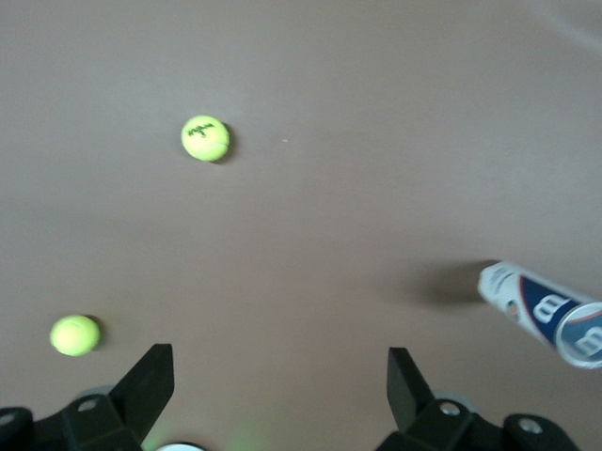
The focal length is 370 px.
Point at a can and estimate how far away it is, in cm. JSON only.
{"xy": [562, 317], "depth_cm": 41.2}
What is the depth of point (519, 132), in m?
0.568
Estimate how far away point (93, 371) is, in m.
0.687
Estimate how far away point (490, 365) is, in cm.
63.2
